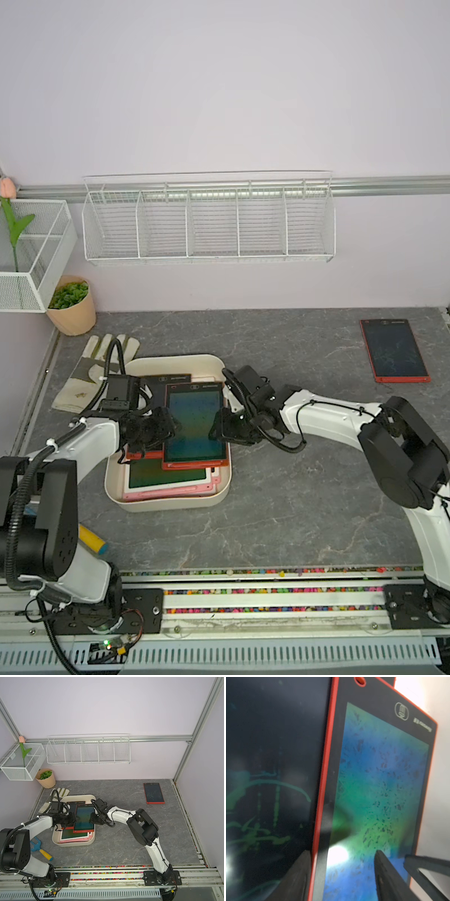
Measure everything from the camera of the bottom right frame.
Measured along the approach axis, the fingertips are short of the top writing tablet near <382, 783> by 1.6 inches.
In end-effector coordinates, the vertical delta from the gripper's pointing axis to the dark tablet near <237, 774> is 2.4 inches up.
To aim directly at the top writing tablet near <382, 783>, the end effector must shift, in its own camera frame, up.
The side-to-side move that centers the gripper on the dark tablet near <237, 774> is 2.3 inches left.
